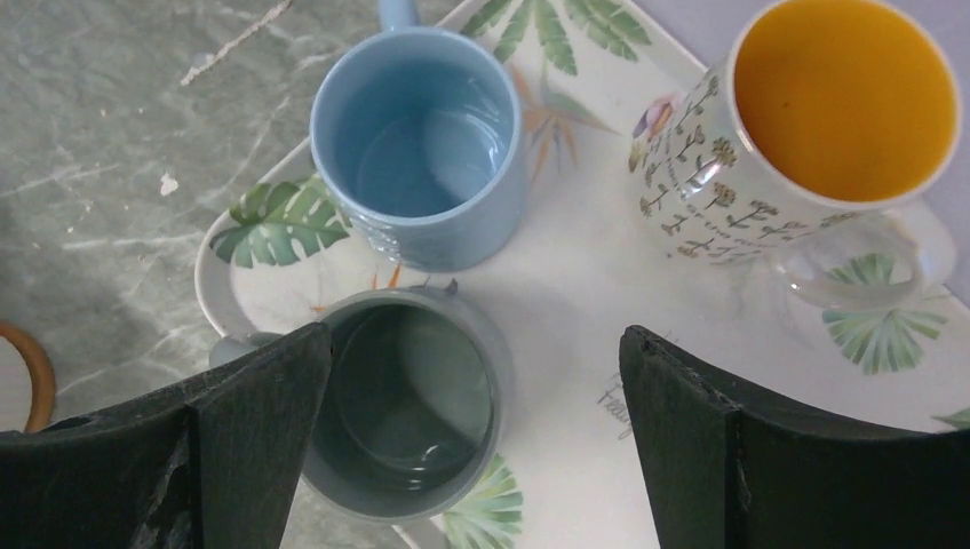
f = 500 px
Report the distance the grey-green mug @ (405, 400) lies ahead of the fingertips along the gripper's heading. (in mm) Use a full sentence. Ignoring sideways offset, the grey-green mug @ (405, 400) is ahead of the fingertips along the tool axis by 39 mm.
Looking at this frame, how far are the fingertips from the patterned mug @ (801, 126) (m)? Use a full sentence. The patterned mug @ (801, 126) lies roughly 0.200 m from the fingertips.
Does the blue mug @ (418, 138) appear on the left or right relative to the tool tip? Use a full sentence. In this image, the blue mug @ (418, 138) sits on the gripper's left.
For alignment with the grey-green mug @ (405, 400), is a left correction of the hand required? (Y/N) Y
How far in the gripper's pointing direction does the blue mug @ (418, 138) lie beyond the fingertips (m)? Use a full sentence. For the fingertips to be even with the blue mug @ (418, 138), the arm must advance 0.167 m.
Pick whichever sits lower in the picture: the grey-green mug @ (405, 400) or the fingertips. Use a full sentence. In the picture, the grey-green mug @ (405, 400) appears lower than the fingertips.
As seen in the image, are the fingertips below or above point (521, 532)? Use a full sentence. The fingertips appear above point (521, 532) in the image.
